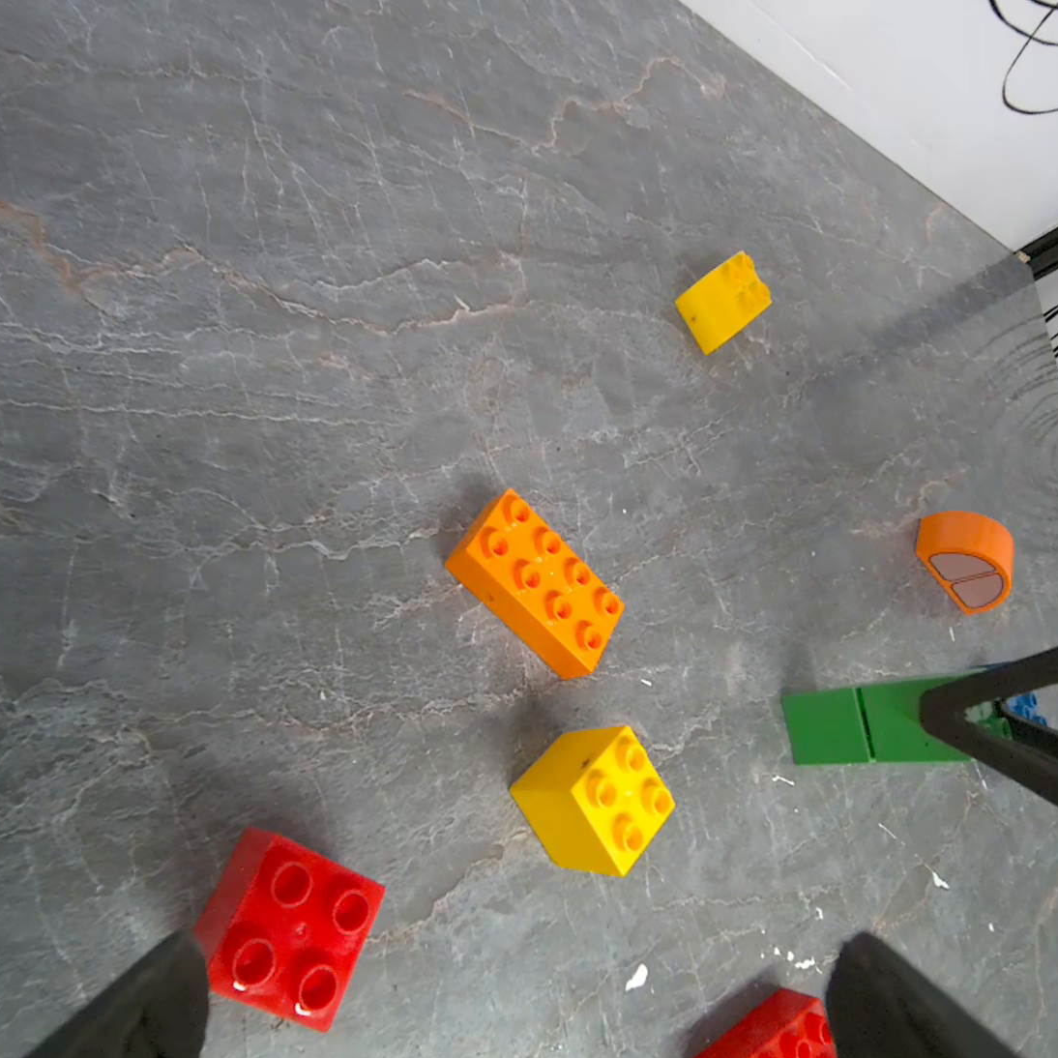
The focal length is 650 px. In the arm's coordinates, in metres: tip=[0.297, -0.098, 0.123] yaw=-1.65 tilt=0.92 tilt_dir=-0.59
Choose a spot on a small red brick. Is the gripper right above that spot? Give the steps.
Small red brick: pixel (291, 925)
Spot straight below the gripper: (358, 895)
Gap right in the picture ~ -0.015 m
Gap up in the picture ~ -0.006 m
Picture right, in the arm's axes = (cos(yaw), sin(yaw)) = (cos(-1.65), sin(-1.65)) = (-0.079, -0.997)
Picture up, in the arm's axes = (-sin(yaw), cos(yaw)) = (0.997, -0.079)
Move = gap right * picture right + gap up * picture up = -0.015 * (-0.079, -0.997) + (-0.006) * (0.997, -0.079) = (-0.005, 0.015) m
Goal = tip + move = (0.297, -0.098) + (-0.005, 0.015) = (0.292, -0.083) m
Length of the move = sqrt((-0.005)**2 + 0.015**2) = 0.016 m
Lined up (within 0.02 m)? 0.016 < 0.02, so yes
